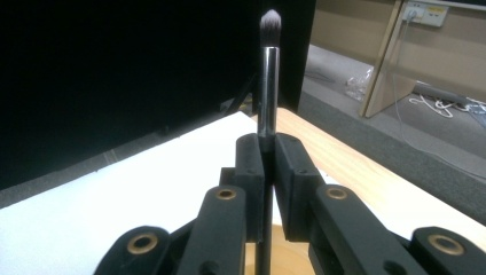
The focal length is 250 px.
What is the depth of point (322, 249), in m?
0.068
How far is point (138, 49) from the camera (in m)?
0.744
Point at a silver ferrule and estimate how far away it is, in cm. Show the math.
Position in the image: (271, 52)
Edge pixels: (266, 137), (271, 47)
Size in pixels = sqrt((271 - 266)^2 + (137 - 47)^2) = 90 px
Physical size ≈ 3.1 cm
Distance = focal length * physical size / size in pixels = 250 * 3.1 / 90 = 8.6 cm
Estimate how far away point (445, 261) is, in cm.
5.0
